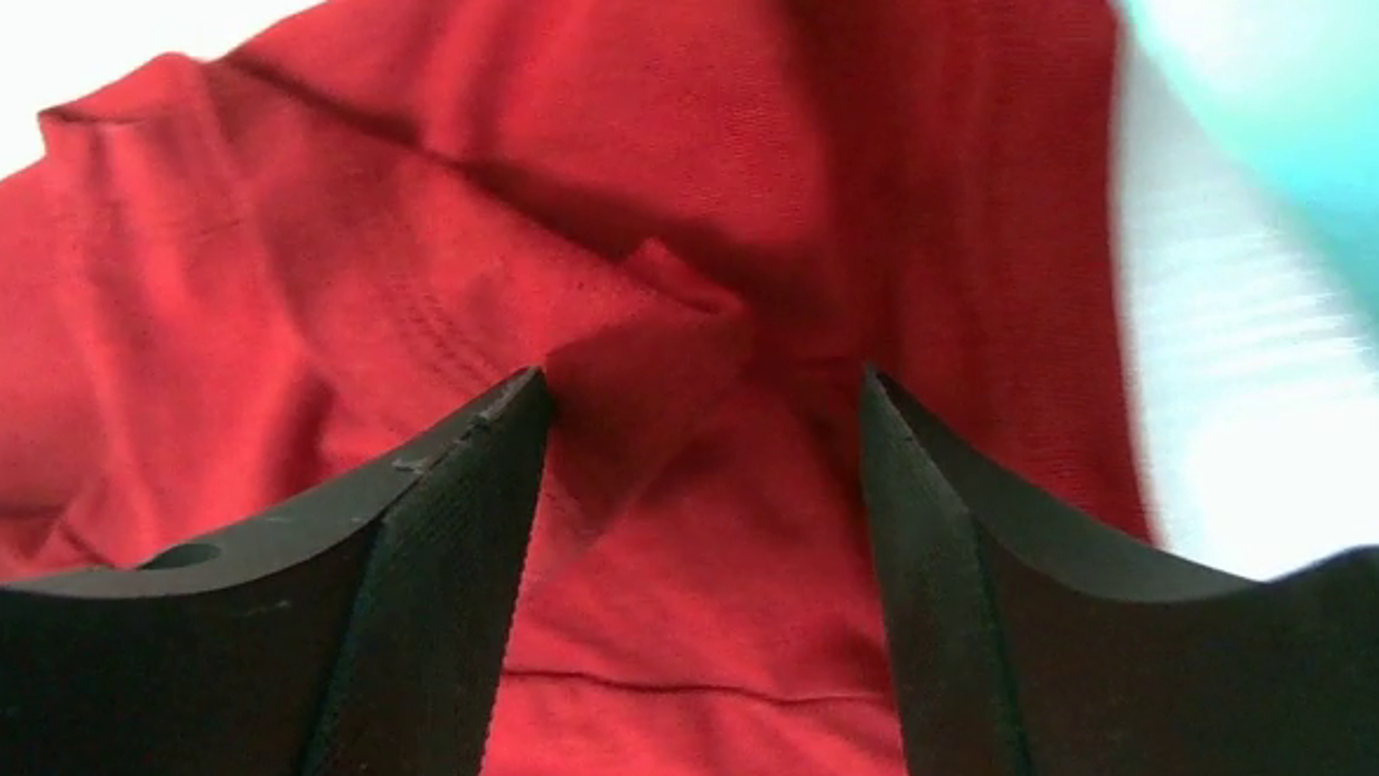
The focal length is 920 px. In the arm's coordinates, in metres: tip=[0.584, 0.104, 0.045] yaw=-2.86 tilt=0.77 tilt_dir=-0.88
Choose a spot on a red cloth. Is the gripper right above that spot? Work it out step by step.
Red cloth: at (728, 123)
Going straight down, the gripper lands at: (708, 386)
Offset right in the image ≈ 0.004 m
Offset up in the image ≈ 0.044 m
Image right, in the arm's axes = (cos(yaw), sin(yaw)) = (cos(-2.86), sin(-2.86)) = (-0.961, -0.278)
Image up, in the arm's axes = (-sin(yaw), cos(yaw)) = (0.278, -0.961)
Move = offset right · image right + offset up · image up = 0.004 · (-0.961, -0.278) + 0.044 · (0.278, -0.961) = (0.008, -0.043) m
Target = tip + move = (0.584, 0.104) + (0.008, -0.043) = (0.592, 0.061) m
Length of the move = √(0.008² + (-0.043)²) = 0.044 m
Lined up (within 0.02 m)? 0.044 ≥ 0.02, so no
